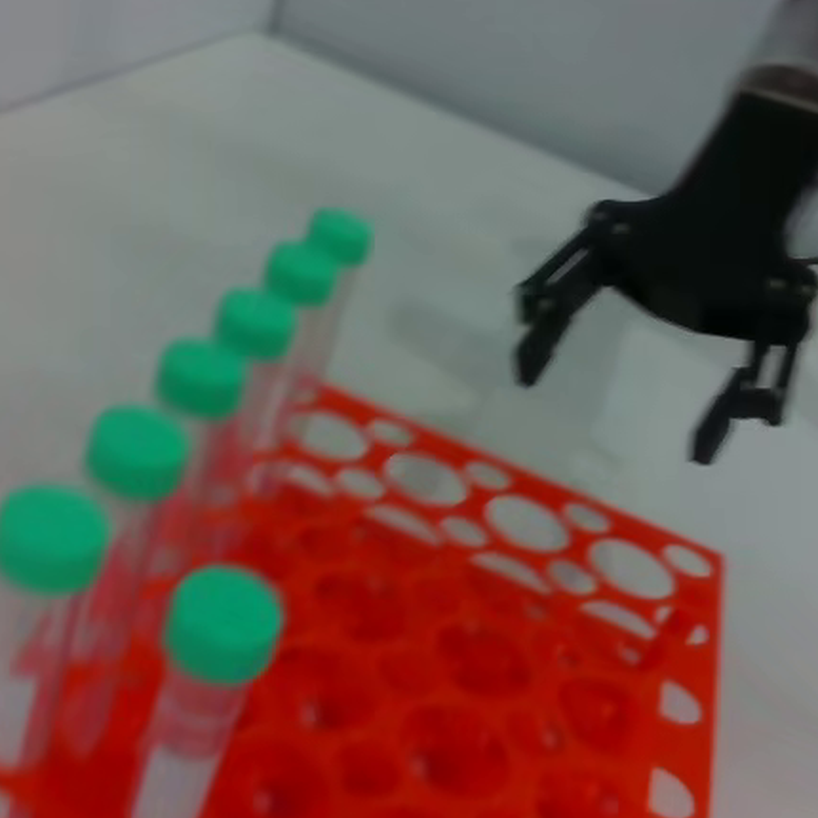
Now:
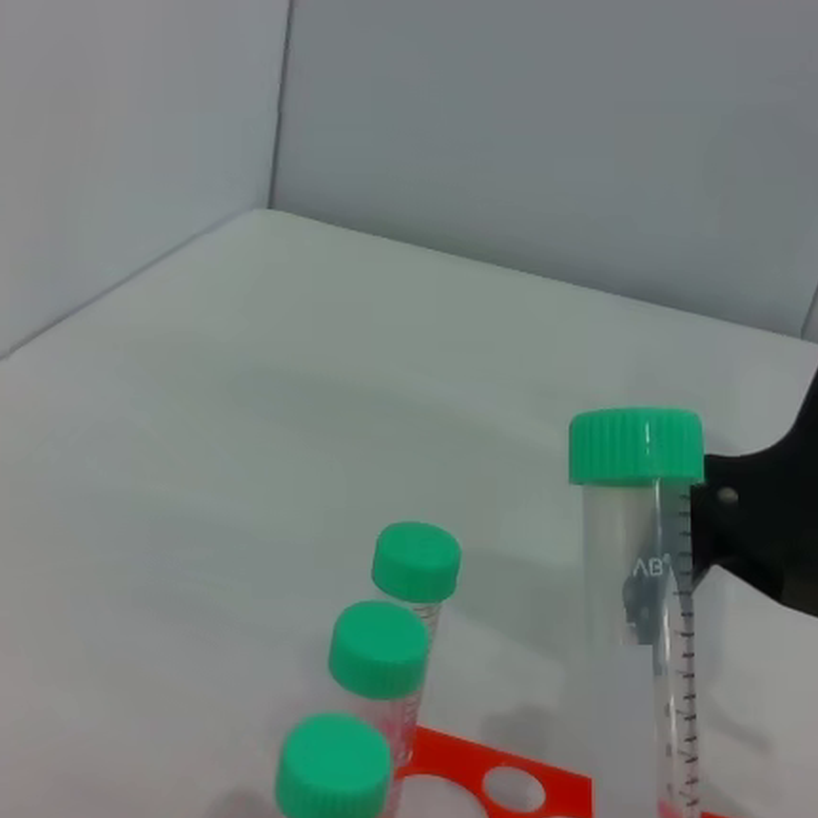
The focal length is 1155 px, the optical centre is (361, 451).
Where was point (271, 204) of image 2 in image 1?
[274, 28]
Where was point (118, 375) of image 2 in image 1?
[117, 139]
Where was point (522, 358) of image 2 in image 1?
[475, 194]
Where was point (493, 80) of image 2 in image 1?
out of view
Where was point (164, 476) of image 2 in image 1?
[148, 220]
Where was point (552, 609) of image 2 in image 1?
[456, 372]
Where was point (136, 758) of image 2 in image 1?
[103, 400]
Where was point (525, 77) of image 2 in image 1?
out of view
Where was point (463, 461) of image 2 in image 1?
[406, 258]
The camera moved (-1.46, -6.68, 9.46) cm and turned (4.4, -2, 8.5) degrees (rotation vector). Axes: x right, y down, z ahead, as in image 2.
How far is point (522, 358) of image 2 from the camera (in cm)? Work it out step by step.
In image 1: (475, 194)
Lens distortion: small
Corrected for the turn = (475, 194) rotated by (-4.4, 2, -8.5) degrees = (481, 268)
Parallax in y = 268 - 358 = -90 px
Pixels from centre = 268 - 451 = -183 px
Depth = (focal length × move down - pixels from centre × move ahead) / parallax = (1155 × (-6.68) - (-183) × 9.46) / (-90) = (-7715.4 - (-1731.18)) / (-90) = -5984.22 / (-90) = 66.5 cm
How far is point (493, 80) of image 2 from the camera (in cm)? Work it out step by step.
In image 1: out of view, so can't triangulate
Depth ≈ 77.0 cm
